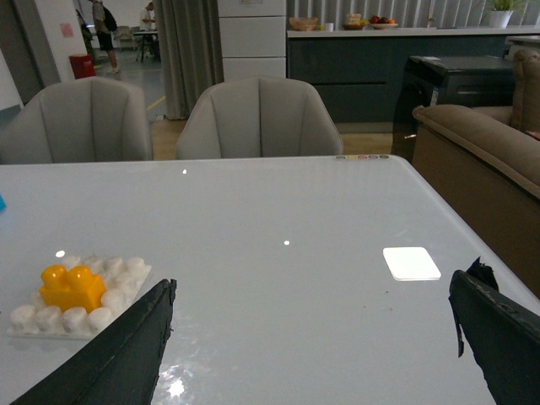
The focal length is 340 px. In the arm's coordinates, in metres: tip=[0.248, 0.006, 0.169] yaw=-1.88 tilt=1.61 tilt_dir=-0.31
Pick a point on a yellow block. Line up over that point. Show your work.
Yellow block: pixel (72, 286)
Spot straight below the gripper: below the picture
Gap right in the picture: about -0.247 m
Gap up in the picture: about 0.224 m
Picture right, in the arm's axes = (cos(yaw), sin(yaw)) = (cos(-1.88), sin(-1.88)) = (-0.304, -0.953)
Picture up, in the arm's axes = (-sin(yaw), cos(yaw)) = (0.953, -0.304)
Move = gap right * picture right + gap up * picture up = -0.247 * (-0.304, -0.953) + 0.224 * (0.953, -0.304) = (0.289, 0.167) m
Goal = tip + move = (0.248, 0.006) + (0.289, 0.167) = (0.537, 0.173) m
Distance to move = sqrt(0.289^2 + 0.167^2) = 0.334 m
Lined up before moving (within 0.02 m)? 0.334 >= 0.02, so no
